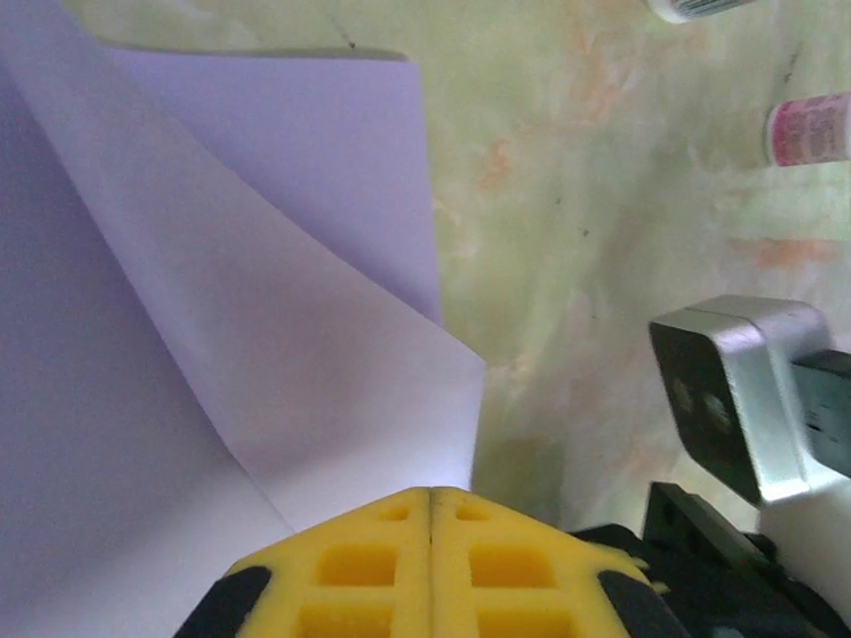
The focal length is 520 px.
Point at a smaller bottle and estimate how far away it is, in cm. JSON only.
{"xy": [807, 132], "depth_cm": 22.6}
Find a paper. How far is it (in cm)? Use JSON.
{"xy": [338, 395], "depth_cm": 11.3}
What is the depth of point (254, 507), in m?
0.105
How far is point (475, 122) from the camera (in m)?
0.129
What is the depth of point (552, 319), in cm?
15.8
